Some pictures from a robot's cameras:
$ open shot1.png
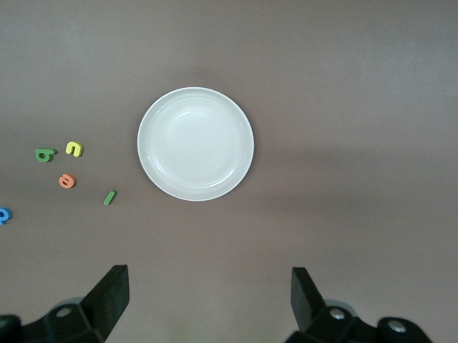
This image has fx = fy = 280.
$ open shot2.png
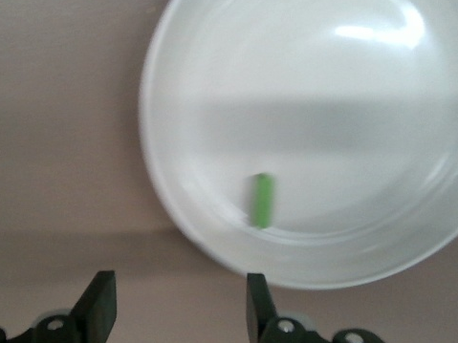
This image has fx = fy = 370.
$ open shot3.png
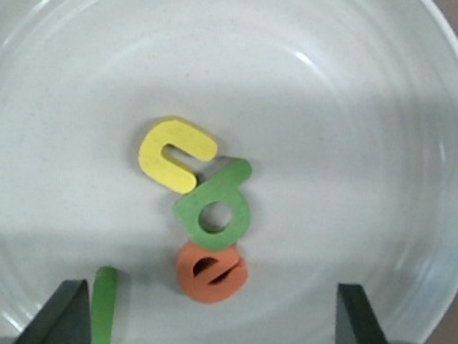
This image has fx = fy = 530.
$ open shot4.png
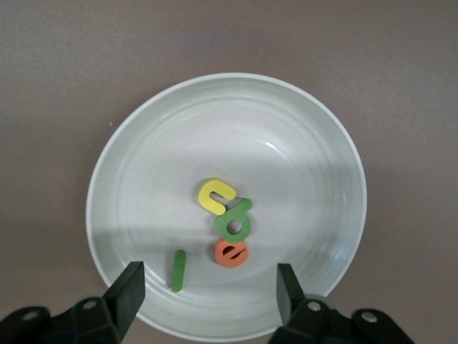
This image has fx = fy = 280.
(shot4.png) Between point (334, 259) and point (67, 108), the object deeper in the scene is point (334, 259).
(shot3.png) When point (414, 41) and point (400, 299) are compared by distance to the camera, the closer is point (414, 41).
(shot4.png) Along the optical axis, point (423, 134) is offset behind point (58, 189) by three centimetres.
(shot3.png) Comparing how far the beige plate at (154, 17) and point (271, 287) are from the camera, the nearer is the beige plate at (154, 17).
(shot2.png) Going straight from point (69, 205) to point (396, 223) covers twenty centimetres.
